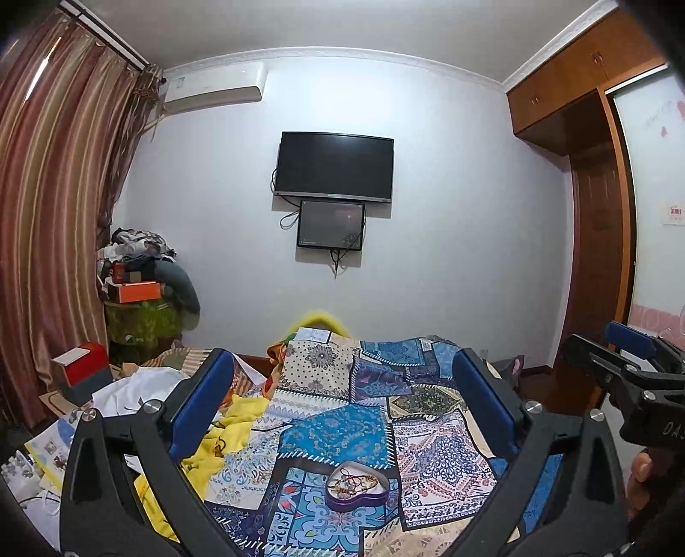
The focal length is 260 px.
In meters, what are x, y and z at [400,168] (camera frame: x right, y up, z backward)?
(0.380, 0.720, -1.630)

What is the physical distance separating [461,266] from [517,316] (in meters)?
0.693

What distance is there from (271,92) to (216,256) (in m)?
1.271

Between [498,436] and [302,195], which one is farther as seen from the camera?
[302,195]

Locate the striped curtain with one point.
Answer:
[56,214]

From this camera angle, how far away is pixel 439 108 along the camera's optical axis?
1.591m

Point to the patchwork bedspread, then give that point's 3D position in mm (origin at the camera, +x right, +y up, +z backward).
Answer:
[338,433], at (-10, -325, -477)

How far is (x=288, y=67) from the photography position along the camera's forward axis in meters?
1.520

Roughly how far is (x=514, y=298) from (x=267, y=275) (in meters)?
1.849

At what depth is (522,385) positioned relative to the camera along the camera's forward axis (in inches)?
66.39

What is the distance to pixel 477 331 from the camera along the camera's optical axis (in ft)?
5.783

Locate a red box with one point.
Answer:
[81, 364]

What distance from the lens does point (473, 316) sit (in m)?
1.748

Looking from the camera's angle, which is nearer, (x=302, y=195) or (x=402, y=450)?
(x=402, y=450)

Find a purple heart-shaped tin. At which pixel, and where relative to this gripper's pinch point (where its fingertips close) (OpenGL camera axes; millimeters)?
(358,489), offset (22, -291, -175)

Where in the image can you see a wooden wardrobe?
[600,172]

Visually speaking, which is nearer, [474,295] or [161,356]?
[161,356]

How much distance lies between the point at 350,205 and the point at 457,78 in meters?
1.497

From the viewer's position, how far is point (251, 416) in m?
0.572

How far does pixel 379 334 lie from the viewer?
1738 mm

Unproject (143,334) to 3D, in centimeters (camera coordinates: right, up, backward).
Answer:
(-118.5, -34.6, -120.1)

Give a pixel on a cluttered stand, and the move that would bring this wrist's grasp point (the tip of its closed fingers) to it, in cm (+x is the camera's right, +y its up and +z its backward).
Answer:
(137, 291), offset (-117.3, -5.4, -103.1)

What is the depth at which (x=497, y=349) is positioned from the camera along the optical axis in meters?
1.790
